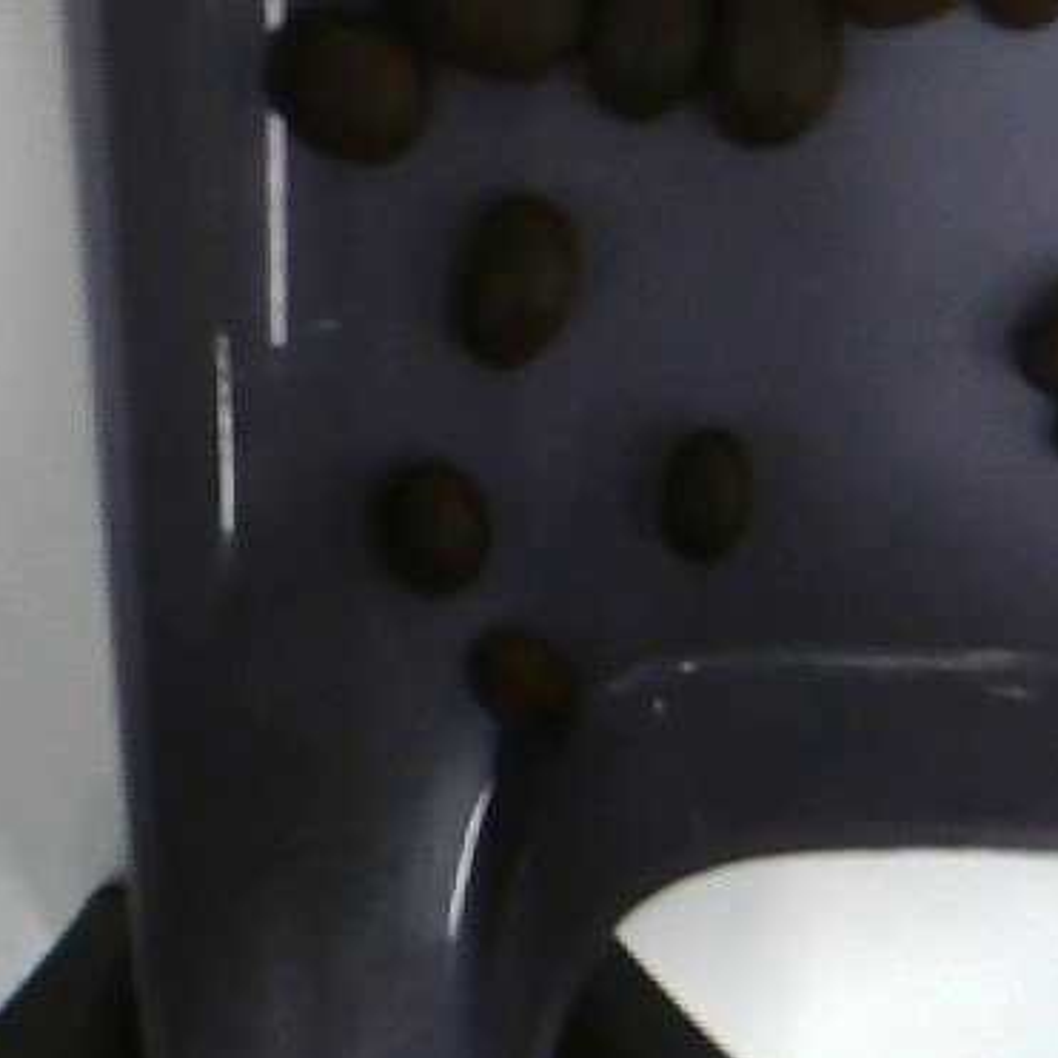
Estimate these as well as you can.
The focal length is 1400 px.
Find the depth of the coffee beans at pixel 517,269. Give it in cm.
9.9 centimeters
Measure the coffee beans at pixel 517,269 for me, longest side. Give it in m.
0.012 meters
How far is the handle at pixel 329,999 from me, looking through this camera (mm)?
127 millimeters
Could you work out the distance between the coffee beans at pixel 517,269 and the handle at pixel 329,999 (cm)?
6.6 centimeters
